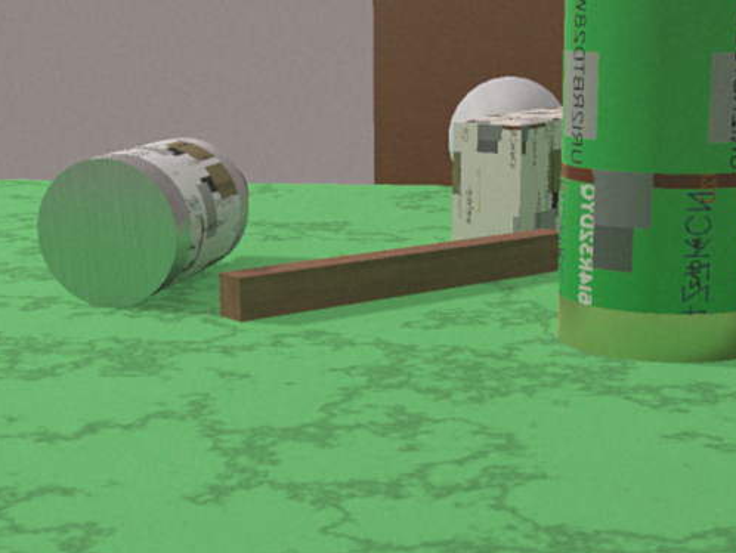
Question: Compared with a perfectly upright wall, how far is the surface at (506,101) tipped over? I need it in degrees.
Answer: 42

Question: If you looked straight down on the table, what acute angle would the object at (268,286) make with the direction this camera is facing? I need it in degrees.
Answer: 53

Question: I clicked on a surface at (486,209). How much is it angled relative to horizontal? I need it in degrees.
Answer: 90

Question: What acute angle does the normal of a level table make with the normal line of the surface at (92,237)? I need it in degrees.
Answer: 90

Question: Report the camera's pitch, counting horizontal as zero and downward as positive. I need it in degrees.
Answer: 11

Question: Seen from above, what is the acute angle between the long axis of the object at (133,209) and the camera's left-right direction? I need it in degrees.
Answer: 76

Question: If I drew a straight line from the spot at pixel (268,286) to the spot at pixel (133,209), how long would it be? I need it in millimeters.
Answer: 57

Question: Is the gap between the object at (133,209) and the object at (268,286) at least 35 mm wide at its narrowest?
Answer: No

